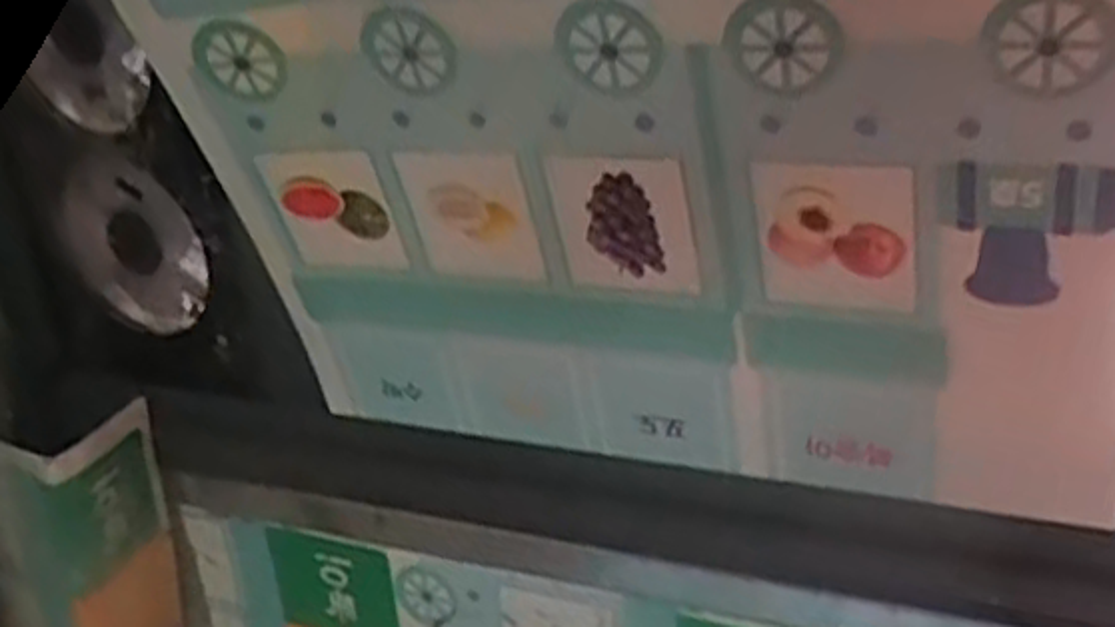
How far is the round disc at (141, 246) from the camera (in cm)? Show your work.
Edge pixels: (67, 176), (203, 312)
Real size: about 10.9 cm
Apparent size = sqrt((203 - 67)^2 + (312 - 176)^2) = 192 px
Focal length: about 1180 px
Distance from the camera = focal length * real size / apparent size = 1180 * 10.9 / 192 = 67.0 cm
